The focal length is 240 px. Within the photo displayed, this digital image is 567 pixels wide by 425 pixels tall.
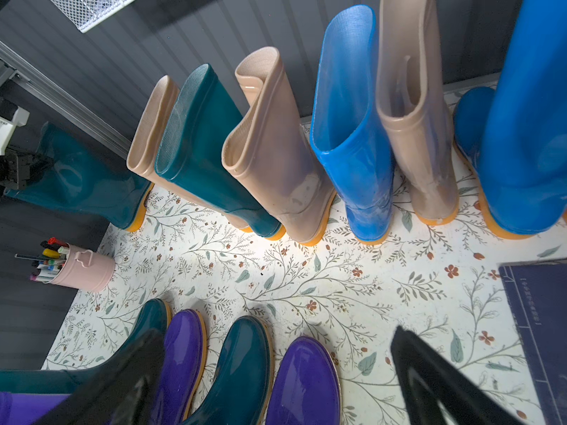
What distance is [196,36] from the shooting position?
0.488 m

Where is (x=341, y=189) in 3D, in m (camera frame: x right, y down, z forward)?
(0.056, -0.021, 0.232)

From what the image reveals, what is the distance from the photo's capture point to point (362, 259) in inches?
15.61

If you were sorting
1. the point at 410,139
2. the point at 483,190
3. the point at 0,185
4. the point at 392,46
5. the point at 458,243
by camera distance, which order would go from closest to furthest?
the point at 410,139 < the point at 392,46 < the point at 483,190 < the point at 458,243 < the point at 0,185

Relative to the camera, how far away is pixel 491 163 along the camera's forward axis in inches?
11.36

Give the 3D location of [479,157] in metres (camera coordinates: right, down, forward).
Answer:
(0.256, -0.067, 0.312)

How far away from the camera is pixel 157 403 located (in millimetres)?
392

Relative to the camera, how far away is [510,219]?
11.73 inches

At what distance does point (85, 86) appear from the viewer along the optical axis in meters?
0.652

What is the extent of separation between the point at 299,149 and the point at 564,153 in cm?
25.1

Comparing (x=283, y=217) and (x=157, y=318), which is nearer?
(x=283, y=217)

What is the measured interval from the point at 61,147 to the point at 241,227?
17.32 inches

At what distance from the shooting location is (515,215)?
290 mm

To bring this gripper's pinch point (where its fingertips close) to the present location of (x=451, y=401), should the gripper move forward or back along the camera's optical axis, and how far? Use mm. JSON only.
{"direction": "back", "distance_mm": 34}

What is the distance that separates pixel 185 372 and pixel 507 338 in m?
0.464

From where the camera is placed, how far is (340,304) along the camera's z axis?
0.382 metres

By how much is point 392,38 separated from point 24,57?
34.85 inches

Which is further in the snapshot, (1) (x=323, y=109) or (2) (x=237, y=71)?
(2) (x=237, y=71)

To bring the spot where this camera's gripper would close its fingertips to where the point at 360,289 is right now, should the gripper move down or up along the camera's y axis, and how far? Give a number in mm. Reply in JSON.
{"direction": "down", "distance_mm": 64}

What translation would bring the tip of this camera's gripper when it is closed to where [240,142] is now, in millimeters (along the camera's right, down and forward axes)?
(-42, -114, 140)

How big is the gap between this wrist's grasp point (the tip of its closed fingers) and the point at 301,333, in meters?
0.323

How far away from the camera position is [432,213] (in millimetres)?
330

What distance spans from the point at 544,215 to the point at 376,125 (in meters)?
0.243

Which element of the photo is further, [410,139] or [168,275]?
[168,275]

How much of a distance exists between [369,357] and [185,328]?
0.312 metres

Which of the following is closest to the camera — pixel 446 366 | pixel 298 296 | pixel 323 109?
pixel 446 366

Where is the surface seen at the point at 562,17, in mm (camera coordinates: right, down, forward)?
(214, -139, 182)
